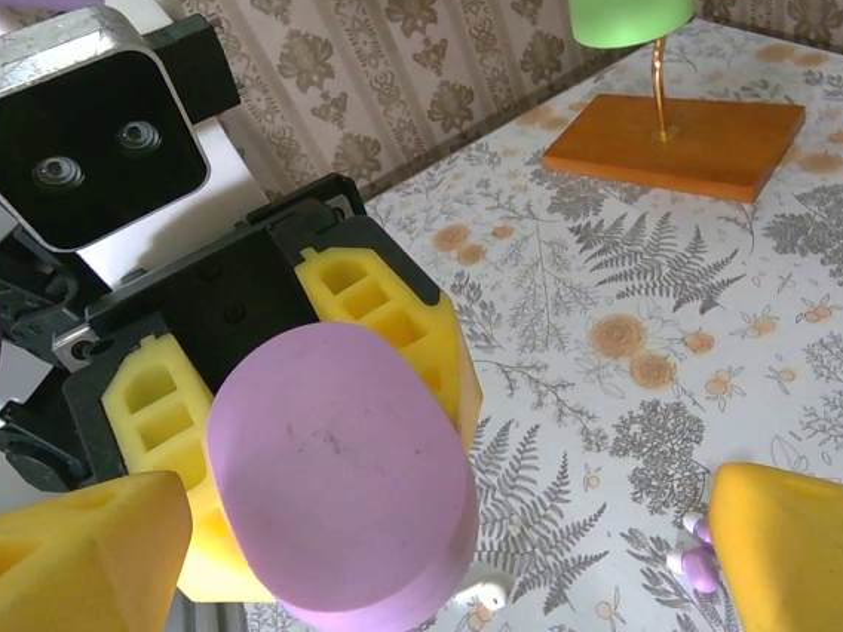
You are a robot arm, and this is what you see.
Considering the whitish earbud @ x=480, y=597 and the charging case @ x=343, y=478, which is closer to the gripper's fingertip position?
The charging case.
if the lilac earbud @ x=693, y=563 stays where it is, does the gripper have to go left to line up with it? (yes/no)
No.
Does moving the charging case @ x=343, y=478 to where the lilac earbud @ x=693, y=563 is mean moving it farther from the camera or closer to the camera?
Farther.
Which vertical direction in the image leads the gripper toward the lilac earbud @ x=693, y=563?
Down.
